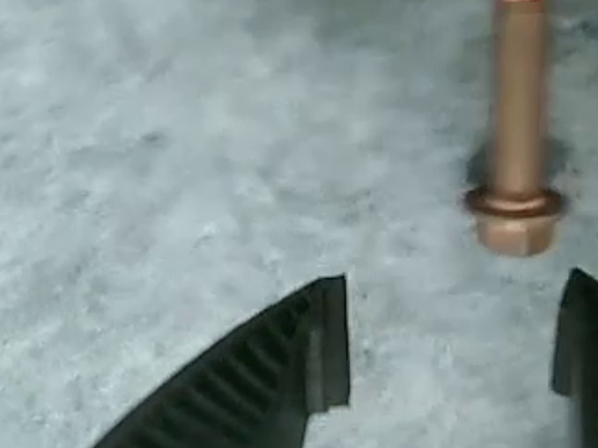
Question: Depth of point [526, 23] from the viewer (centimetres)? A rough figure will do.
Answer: Roughly 14 centimeters

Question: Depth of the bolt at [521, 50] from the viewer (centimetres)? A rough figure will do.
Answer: Roughly 14 centimeters

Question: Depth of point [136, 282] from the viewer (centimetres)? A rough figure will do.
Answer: Roughly 18 centimeters

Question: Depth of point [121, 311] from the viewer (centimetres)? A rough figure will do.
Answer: Roughly 19 centimeters

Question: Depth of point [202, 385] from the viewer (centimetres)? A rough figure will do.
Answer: Roughly 11 centimeters

